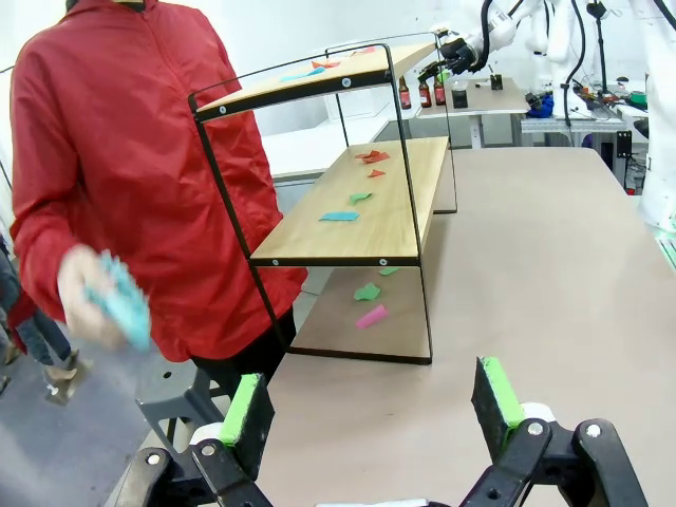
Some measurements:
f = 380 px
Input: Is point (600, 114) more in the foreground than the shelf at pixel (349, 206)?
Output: no
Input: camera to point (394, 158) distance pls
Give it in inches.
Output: approximately 24 inches
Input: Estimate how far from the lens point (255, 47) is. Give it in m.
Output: approximately 2.44 meters
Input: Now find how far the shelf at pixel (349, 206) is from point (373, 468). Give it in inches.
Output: approximately 13 inches
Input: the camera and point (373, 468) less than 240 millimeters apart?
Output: no
